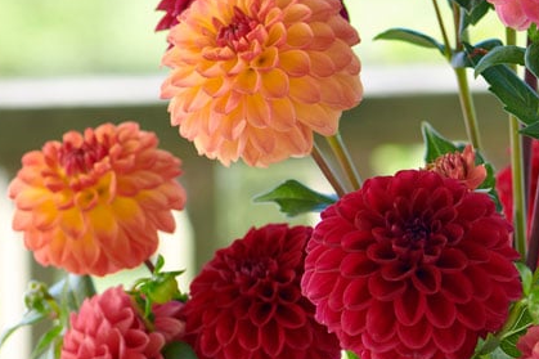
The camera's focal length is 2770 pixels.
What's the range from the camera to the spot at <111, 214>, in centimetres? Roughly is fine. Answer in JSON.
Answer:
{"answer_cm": 142}
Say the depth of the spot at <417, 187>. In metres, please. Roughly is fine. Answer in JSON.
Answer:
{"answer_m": 1.27}
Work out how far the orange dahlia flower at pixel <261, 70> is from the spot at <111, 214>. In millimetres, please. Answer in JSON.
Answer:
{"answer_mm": 170}
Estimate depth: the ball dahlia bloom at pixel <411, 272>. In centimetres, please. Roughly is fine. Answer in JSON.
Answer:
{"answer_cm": 124}
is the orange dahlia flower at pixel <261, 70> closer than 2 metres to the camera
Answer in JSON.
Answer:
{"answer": true}
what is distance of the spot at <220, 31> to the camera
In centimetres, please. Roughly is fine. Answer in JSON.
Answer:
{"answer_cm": 131}
